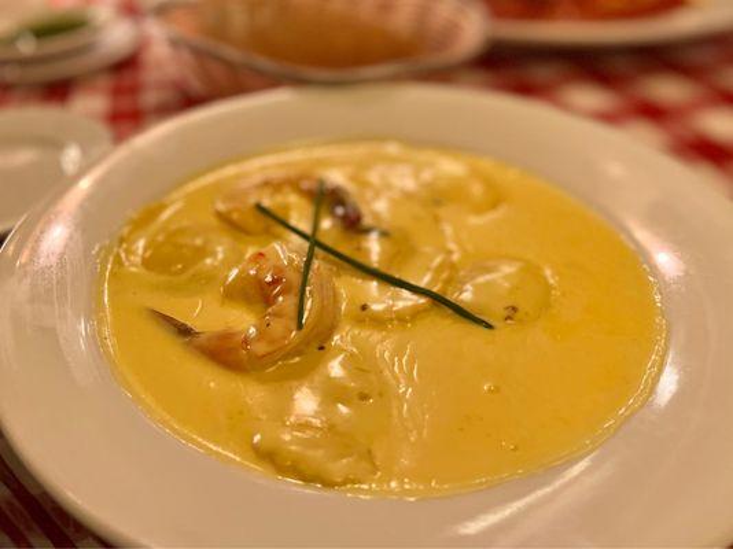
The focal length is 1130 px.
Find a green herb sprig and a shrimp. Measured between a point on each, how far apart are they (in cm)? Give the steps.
Green herb sprig: at (376, 272), depth ≈ 36.4 cm
Shrimp: at (276, 317), depth ≈ 34.4 cm
Offset in the image plane ≈ 3.4 cm
Depth offset = 36.4 - 34.4 = 2.0 cm
Distance = sqrt(offset in the image plane^2 + depth offset^2) = sqrt(3.4^2 + 2.0^2) = 3.9 cm
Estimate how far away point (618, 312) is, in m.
0.365
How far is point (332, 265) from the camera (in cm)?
37.7
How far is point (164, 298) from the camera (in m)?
0.364
